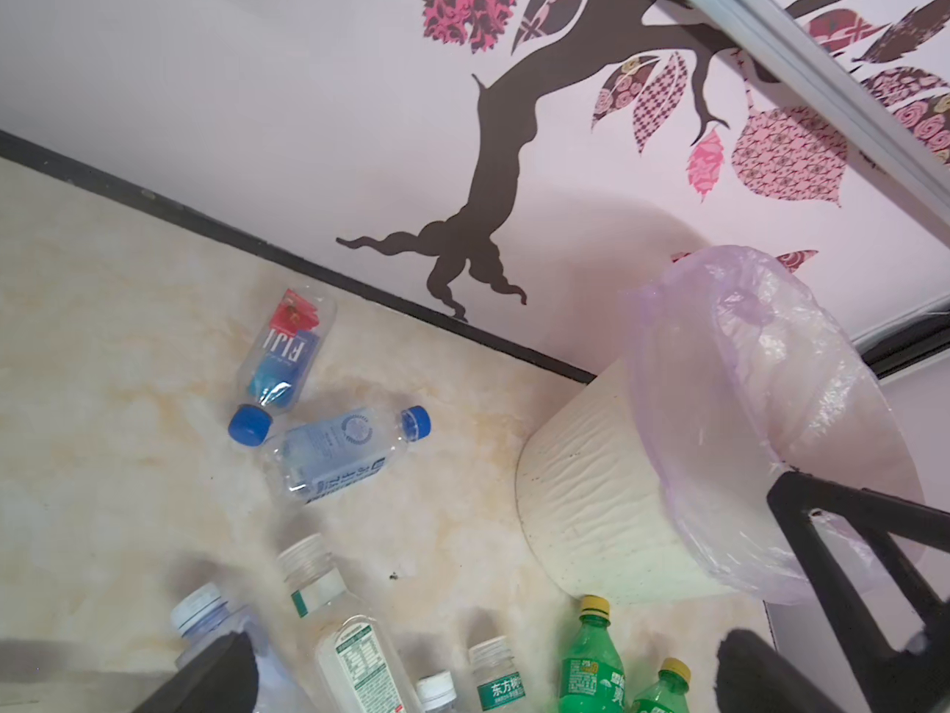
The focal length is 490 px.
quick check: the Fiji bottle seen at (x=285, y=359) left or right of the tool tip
left

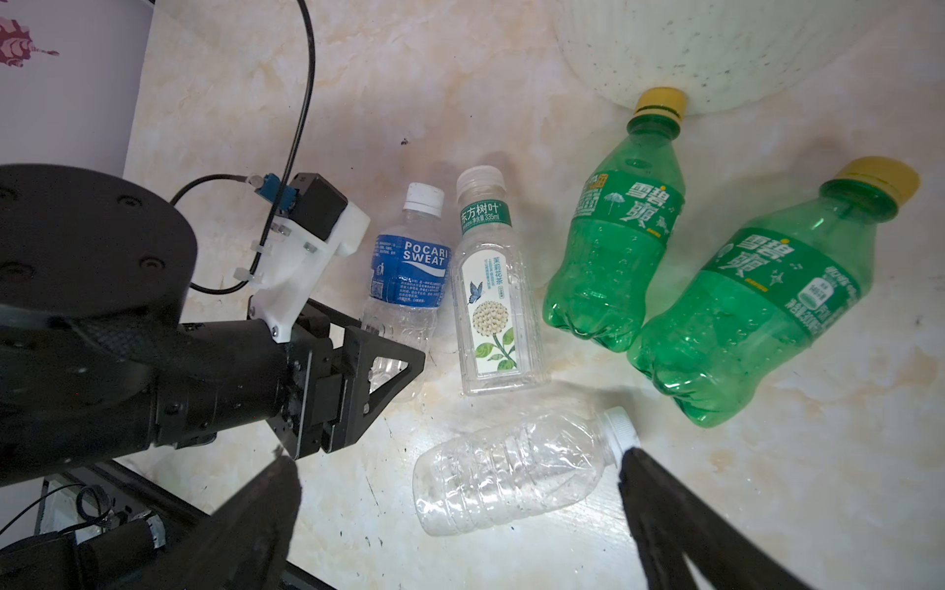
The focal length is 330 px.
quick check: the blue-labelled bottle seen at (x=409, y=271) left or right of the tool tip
left

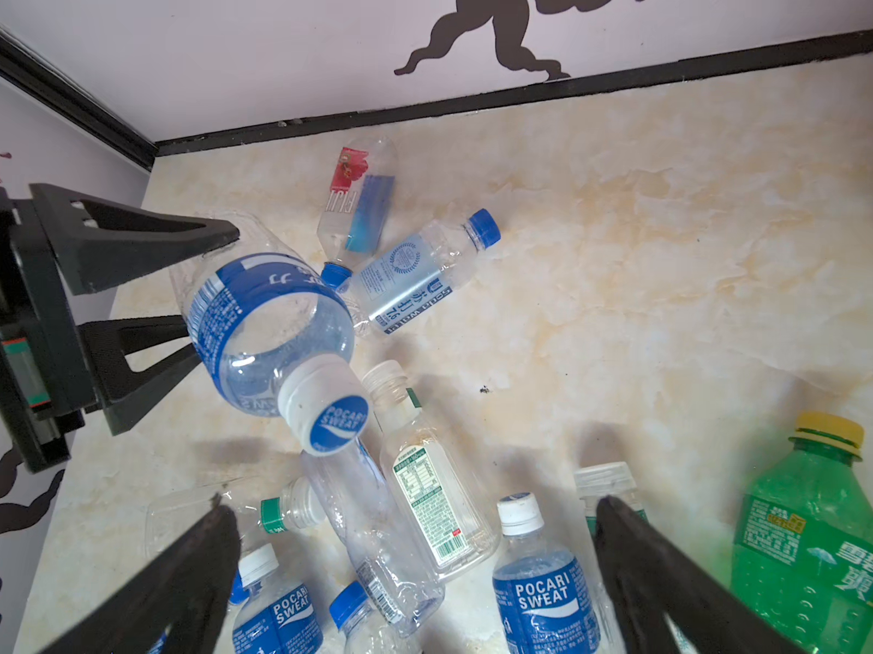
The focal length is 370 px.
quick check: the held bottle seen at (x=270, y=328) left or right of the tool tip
left

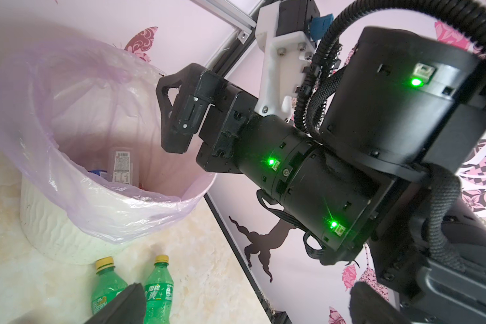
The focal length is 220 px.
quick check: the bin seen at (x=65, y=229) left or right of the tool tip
left

